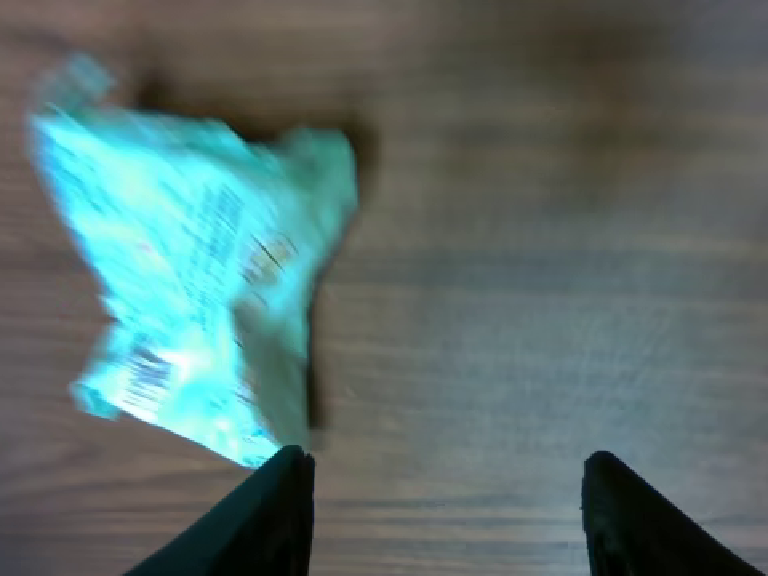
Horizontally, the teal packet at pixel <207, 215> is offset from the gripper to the left.
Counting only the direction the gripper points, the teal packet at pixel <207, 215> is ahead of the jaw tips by 47 mm.
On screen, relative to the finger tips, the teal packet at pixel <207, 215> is higher.
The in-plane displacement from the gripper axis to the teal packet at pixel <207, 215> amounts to 61 mm to the left and 35 mm up.
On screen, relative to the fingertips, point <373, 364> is higher.
